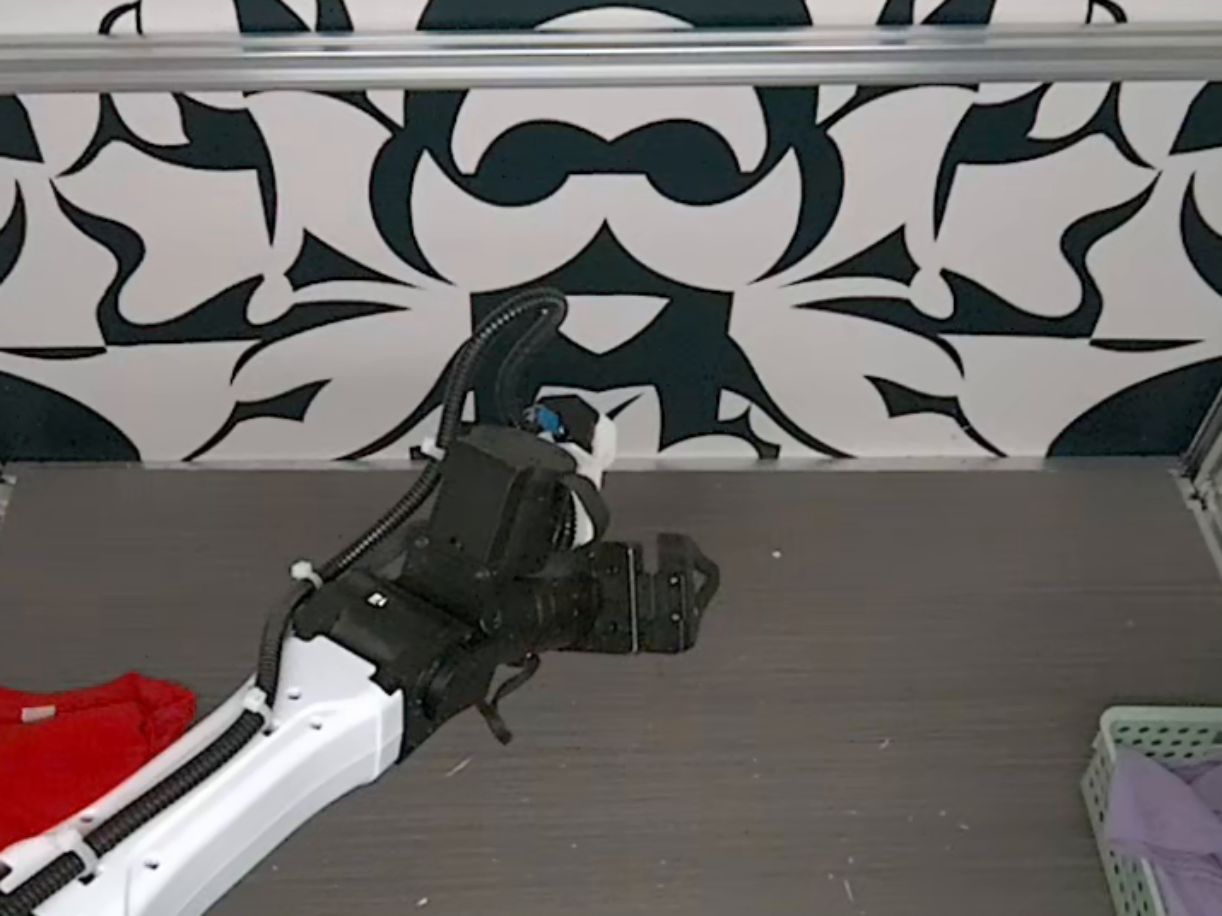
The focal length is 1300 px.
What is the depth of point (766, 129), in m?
1.025
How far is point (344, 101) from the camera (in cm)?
100.8
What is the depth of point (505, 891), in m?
0.961
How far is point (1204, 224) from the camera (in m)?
1.091
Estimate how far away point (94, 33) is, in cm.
95.2
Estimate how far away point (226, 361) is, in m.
1.187
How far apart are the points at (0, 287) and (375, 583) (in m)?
0.696
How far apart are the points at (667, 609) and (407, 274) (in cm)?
52.7
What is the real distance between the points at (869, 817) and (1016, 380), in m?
0.468
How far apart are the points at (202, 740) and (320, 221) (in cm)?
67.9
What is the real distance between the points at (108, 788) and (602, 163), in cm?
71.2
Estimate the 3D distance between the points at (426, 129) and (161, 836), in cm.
70.3
